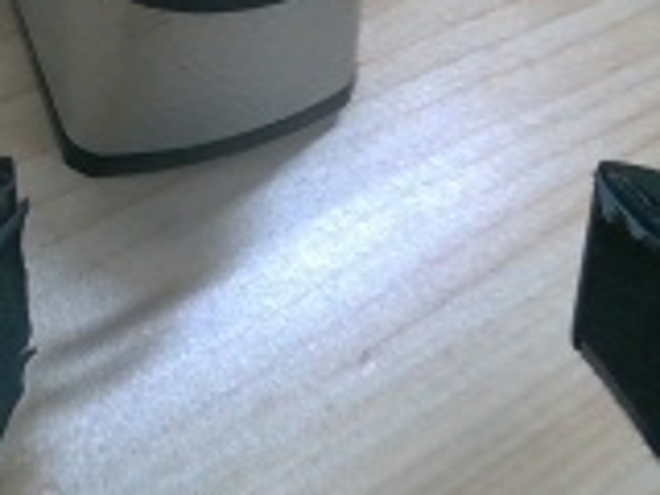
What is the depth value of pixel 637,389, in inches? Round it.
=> 4
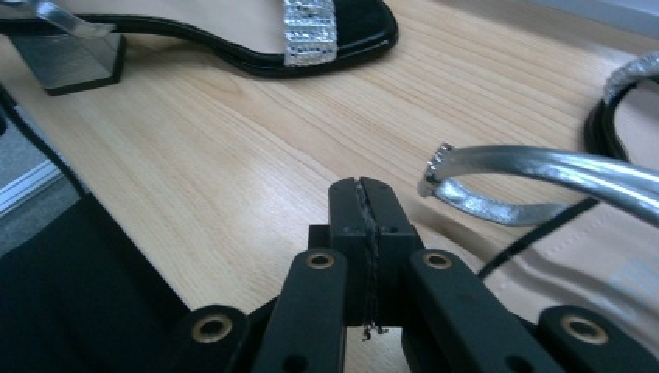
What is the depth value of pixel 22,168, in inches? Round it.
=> 41
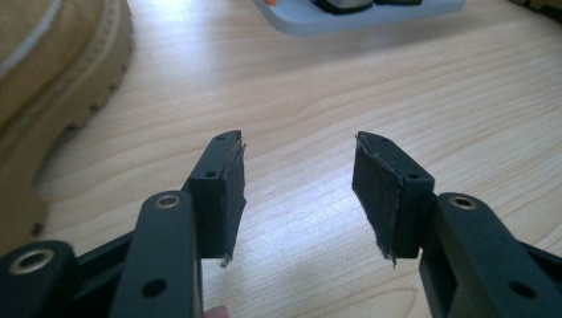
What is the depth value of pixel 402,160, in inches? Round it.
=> 3
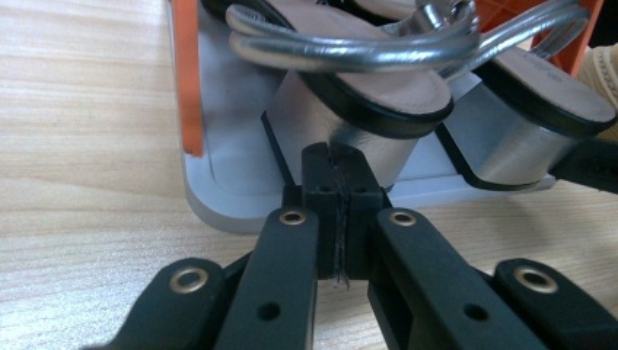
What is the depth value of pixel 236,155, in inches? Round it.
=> 5
